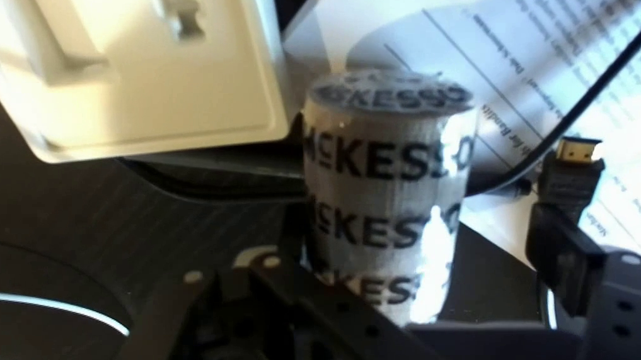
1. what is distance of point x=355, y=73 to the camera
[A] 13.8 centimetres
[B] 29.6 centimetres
A
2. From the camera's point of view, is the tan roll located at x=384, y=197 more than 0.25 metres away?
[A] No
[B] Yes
A
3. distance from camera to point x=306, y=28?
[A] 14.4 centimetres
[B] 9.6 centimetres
A
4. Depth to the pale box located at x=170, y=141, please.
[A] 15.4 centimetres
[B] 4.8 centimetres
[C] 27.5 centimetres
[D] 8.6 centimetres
A
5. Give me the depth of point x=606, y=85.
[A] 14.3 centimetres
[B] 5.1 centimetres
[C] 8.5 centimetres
A
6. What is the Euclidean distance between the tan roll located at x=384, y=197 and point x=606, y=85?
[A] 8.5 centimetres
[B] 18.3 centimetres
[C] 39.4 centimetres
A
